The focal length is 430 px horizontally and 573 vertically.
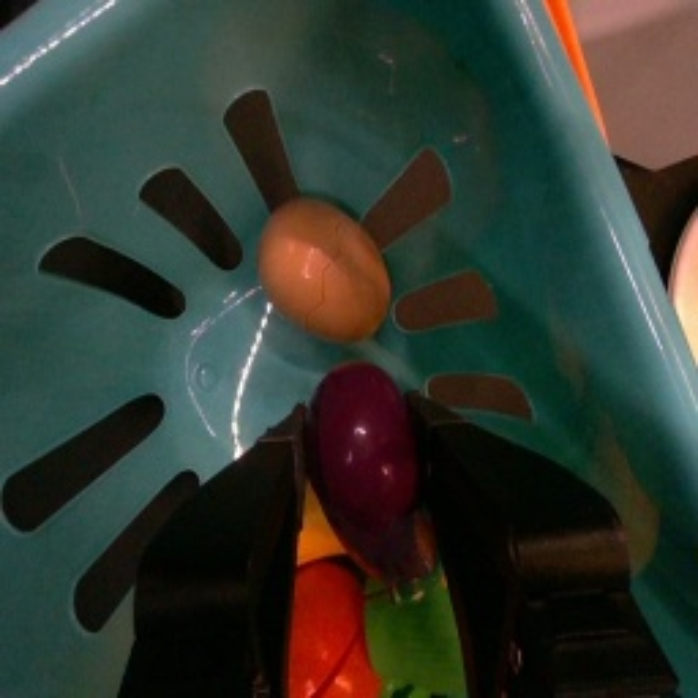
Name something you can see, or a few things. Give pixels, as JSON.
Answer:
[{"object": "eggplant", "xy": [363, 451]}, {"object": "brown egg", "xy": [323, 265]}, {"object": "teal basket", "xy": [519, 219]}]

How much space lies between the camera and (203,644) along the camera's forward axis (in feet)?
0.227

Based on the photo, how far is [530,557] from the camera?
71 mm

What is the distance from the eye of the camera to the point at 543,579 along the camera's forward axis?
0.071 meters

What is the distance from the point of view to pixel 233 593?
2.73 inches

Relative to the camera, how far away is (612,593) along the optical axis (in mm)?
72

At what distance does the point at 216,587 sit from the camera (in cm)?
7.0

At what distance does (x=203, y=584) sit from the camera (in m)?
0.070

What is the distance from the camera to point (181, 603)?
6.9 cm
